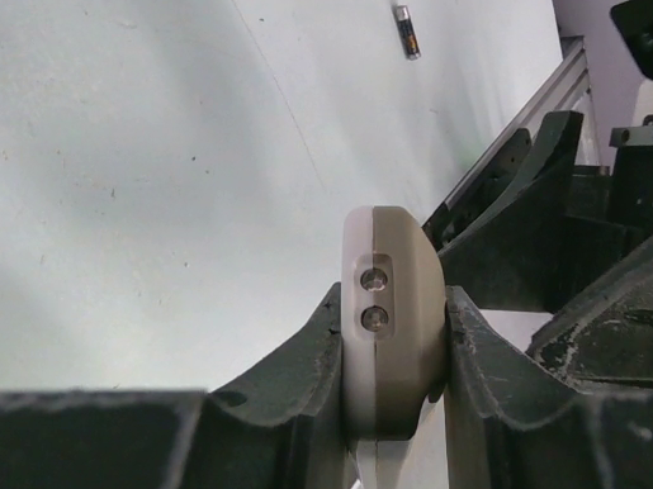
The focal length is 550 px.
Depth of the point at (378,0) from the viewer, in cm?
Approximately 41.1 centimetres.
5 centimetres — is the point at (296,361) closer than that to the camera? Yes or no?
No
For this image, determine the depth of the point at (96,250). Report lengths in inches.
11.6 inches, roughly.
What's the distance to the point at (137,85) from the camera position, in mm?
298 millimetres.
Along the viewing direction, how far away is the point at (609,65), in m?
The camera is 0.680 metres from the point at (609,65).
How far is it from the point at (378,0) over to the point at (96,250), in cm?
Looks like 27.1 centimetres.
